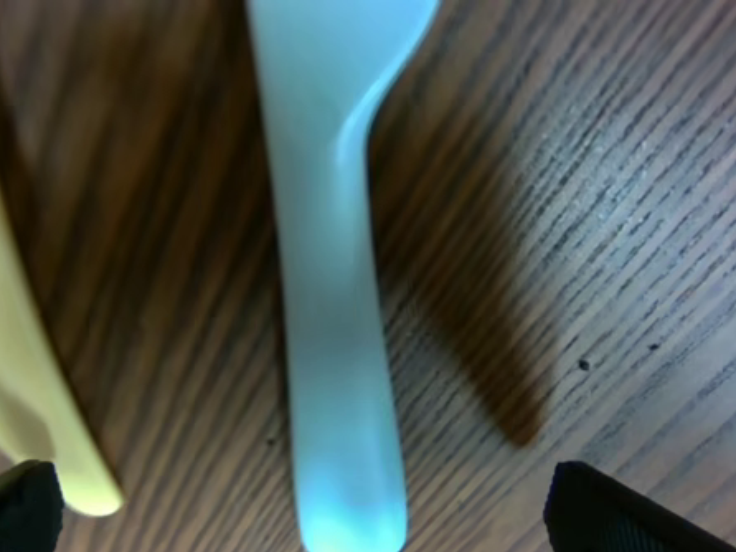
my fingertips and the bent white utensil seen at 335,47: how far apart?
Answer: Approximately 7.2 centimeters
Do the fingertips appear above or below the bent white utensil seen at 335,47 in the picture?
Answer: Below
